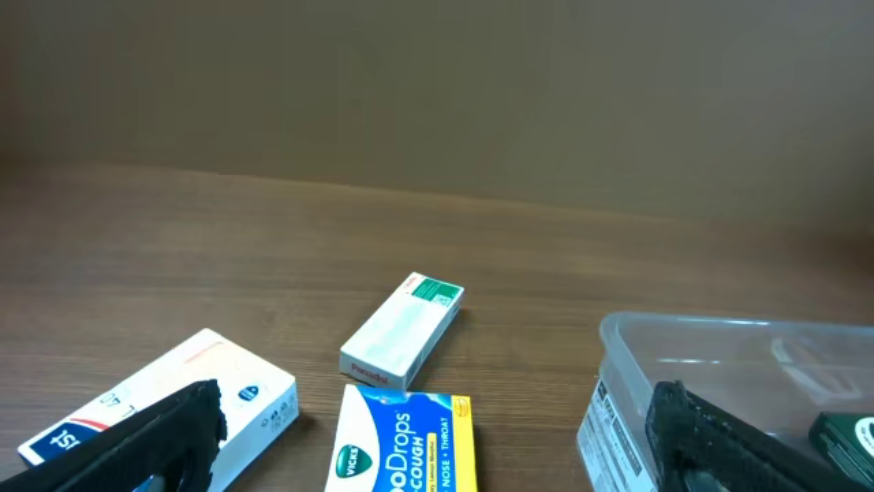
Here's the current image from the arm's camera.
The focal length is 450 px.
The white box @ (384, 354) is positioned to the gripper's left.
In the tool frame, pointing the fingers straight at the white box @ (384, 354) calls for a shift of 3.7 cm left and 12.8 cm down.
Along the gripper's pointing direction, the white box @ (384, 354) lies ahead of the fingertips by 17.1 cm.
